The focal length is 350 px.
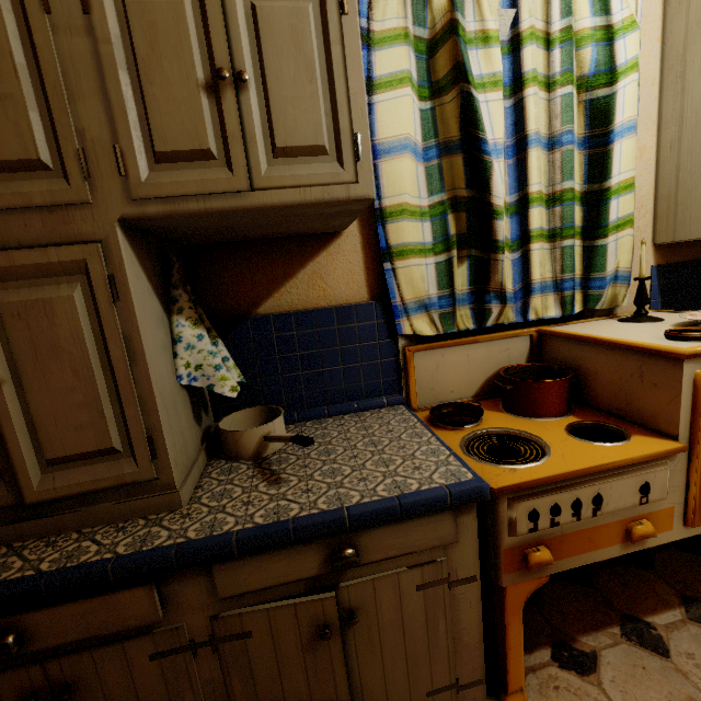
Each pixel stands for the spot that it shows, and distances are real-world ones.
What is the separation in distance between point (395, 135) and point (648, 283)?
4.58 feet

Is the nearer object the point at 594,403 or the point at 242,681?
the point at 242,681

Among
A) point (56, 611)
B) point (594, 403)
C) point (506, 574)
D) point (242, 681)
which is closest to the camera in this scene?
point (56, 611)

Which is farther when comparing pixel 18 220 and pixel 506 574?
pixel 506 574

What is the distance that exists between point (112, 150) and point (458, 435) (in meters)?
1.26

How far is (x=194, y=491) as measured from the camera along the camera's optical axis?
100 centimetres

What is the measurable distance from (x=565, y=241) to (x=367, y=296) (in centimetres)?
86

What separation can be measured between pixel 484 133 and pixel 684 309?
1366 millimetres

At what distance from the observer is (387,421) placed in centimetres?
133

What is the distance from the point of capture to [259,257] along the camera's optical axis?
134 centimetres

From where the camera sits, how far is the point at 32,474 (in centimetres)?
84

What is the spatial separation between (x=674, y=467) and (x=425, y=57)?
63.5 inches

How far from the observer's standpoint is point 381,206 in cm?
132

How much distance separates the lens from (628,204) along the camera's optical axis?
1.46m

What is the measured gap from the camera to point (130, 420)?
87 cm

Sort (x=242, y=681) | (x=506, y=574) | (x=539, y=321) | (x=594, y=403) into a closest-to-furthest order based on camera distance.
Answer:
(x=242, y=681) < (x=506, y=574) < (x=594, y=403) < (x=539, y=321)

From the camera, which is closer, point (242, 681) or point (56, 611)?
point (56, 611)

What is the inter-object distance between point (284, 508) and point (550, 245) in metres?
1.46

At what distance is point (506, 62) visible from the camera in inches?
53.4

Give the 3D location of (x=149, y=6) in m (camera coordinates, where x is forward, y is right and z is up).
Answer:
(0.74, -0.42, 0.72)

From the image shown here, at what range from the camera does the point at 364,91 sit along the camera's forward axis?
0.85 meters

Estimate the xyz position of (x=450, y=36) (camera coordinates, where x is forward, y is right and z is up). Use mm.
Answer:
(1225, 350, 1096)

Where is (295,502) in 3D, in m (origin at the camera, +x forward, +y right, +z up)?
(0.90, -0.14, -0.39)
